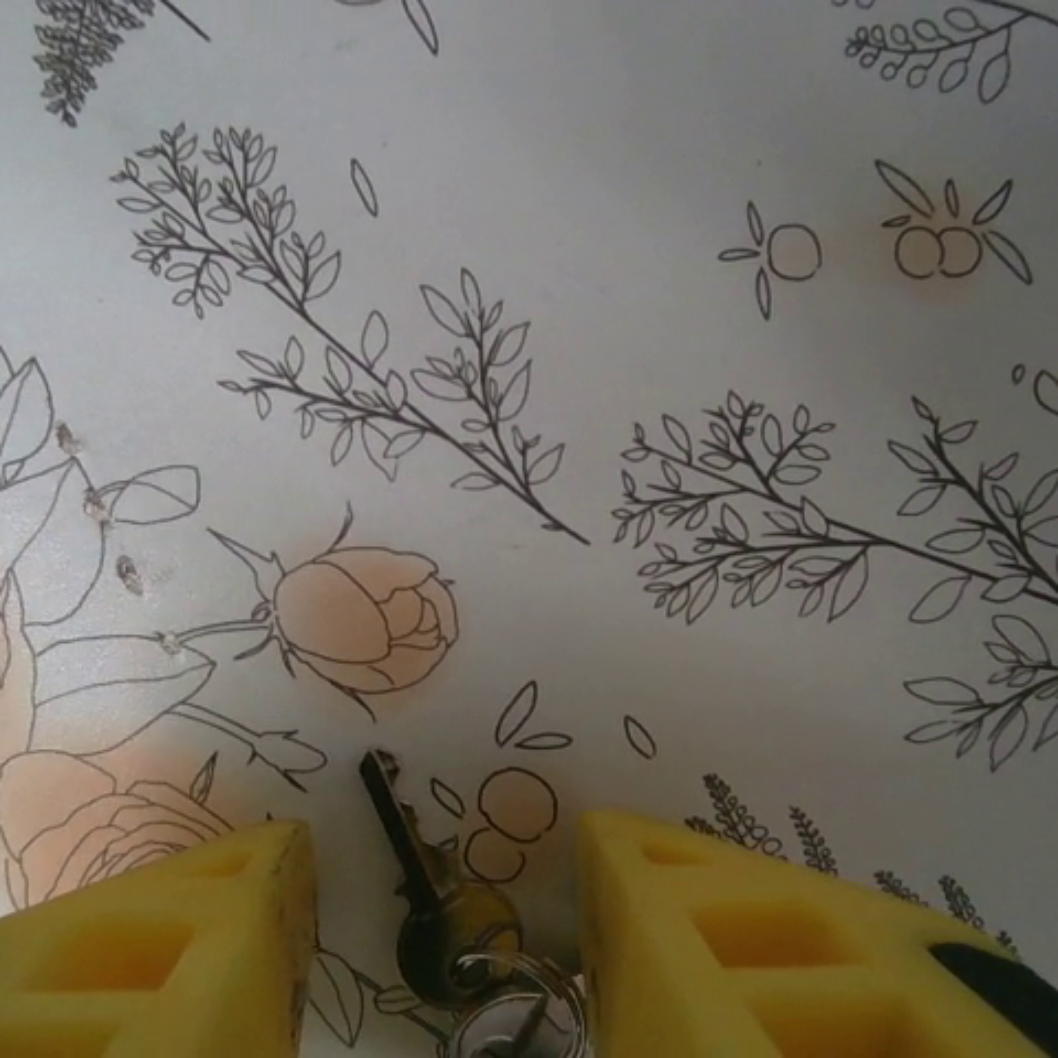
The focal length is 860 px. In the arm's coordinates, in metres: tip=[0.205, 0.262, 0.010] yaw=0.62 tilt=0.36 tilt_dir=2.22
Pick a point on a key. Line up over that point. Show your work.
Key: at (422, 856)
Spot straight below the gripper: (442, 856)
Offset right in the picture: about -0.002 m
Offset up in the picture: about 0.001 m
Picture right, in the arm's axes = (cos(yaw), sin(yaw)) = (cos(0.62), sin(0.62)) = (0.814, 0.581)
Picture up, in the arm's axes = (-sin(yaw), cos(yaw)) = (-0.581, 0.814)
Move = offset right * picture right + offset up * picture up = -0.002 * (0.814, 0.581) + 0.001 * (-0.581, 0.814) = (-0.002, 0.000) m
Target = tip + move = (0.205, 0.262) + (-0.002, 0.000) = (0.203, 0.262) m
Length of the move = sqrt((-0.002)^2 + 0.000^2) = 0.002 m
Lined up before moving (within 0.02 m)? 0.002 < 0.02, so yes
